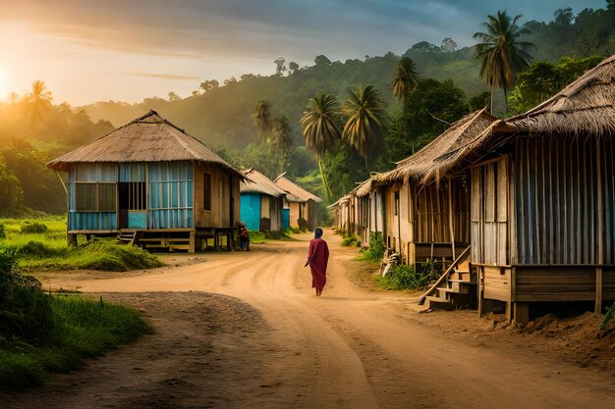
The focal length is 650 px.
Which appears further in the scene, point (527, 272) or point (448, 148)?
point (448, 148)

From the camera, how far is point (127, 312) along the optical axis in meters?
9.59

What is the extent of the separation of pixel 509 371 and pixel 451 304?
5.00 meters

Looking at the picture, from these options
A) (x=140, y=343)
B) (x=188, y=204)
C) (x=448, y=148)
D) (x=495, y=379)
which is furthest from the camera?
(x=188, y=204)

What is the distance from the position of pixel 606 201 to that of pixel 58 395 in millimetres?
8219

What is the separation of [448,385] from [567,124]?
4.95m

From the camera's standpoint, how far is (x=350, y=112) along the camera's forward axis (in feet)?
227

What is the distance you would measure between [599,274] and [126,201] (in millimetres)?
21458

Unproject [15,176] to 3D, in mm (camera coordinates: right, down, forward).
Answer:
(-21578, -2103, 47656)

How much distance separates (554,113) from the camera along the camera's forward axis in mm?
9750

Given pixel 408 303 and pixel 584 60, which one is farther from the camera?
pixel 584 60

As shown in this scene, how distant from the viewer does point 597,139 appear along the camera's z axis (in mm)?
9633

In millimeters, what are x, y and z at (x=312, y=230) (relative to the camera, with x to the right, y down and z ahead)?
(610, 2884, 72875)

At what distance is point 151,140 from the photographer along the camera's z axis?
89.5 feet

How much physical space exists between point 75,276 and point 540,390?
14052 mm

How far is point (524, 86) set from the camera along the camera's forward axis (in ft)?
134

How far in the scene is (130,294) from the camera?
12906mm

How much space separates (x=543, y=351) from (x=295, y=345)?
10.4 ft

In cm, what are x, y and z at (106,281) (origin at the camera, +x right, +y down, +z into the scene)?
(-510, 197, 1639)

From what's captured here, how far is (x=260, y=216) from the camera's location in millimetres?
44469

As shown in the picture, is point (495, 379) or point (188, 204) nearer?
point (495, 379)

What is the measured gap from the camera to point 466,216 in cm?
1590

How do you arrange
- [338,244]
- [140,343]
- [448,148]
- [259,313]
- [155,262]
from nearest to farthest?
[140,343] < [259,313] < [448,148] < [155,262] < [338,244]
